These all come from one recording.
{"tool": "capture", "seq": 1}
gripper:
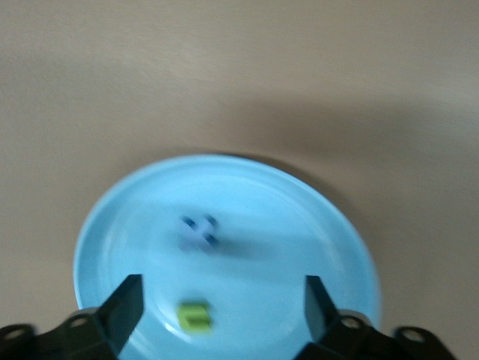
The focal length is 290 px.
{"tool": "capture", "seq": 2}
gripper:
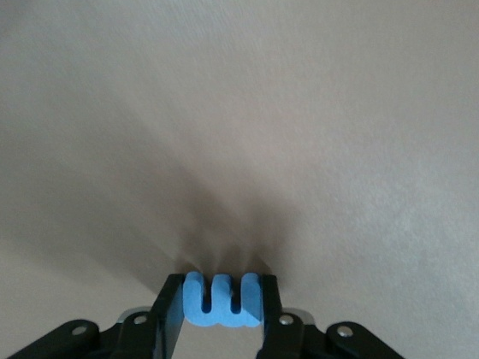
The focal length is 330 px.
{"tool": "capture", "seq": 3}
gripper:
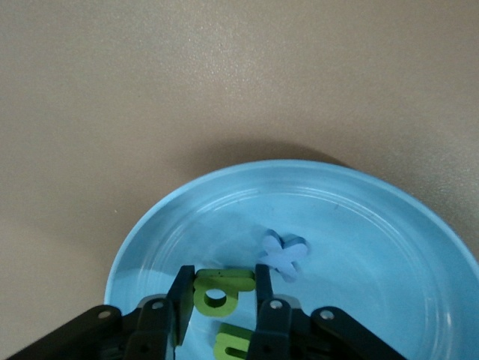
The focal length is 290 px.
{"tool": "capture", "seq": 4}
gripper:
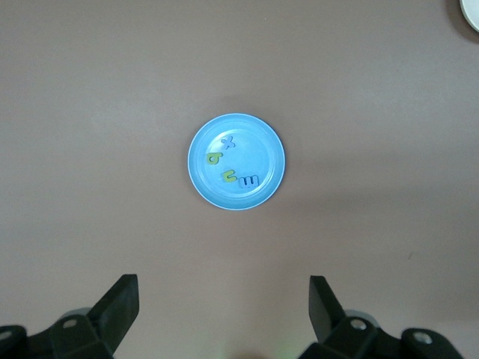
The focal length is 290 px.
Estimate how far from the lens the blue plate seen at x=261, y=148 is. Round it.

Approximately 0.61 m.

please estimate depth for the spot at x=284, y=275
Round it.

Approximately 0.66 m.

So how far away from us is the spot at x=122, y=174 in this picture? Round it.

Approximately 0.62 m.

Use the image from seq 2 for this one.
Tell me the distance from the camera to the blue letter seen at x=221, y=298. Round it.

Approximately 0.15 m.

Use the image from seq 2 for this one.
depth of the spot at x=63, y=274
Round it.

Approximately 0.16 m.

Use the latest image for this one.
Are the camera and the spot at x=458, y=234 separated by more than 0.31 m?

Yes.

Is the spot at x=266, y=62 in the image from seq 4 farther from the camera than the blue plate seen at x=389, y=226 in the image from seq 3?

Yes.

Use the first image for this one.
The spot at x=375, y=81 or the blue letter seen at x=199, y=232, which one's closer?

The spot at x=375, y=81.

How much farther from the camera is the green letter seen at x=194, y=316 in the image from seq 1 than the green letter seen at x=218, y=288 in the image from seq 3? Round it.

0.06 m.

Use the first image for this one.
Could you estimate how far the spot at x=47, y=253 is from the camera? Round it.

Approximately 0.22 m.

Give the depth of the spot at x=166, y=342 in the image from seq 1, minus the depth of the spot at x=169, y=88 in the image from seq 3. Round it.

0.07 m.

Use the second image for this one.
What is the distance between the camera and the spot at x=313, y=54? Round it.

Approximately 0.14 m.

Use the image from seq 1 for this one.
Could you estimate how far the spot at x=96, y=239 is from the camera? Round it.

Approximately 0.19 m.

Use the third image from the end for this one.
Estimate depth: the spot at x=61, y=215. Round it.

Approximately 0.15 m.

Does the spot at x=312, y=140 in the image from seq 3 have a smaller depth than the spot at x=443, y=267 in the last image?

Yes.

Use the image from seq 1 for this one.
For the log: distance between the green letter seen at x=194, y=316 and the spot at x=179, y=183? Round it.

Approximately 0.10 m.

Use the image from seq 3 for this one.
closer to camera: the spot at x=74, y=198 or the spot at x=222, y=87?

The spot at x=222, y=87.

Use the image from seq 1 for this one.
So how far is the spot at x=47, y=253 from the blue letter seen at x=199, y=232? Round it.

Approximately 0.13 m.

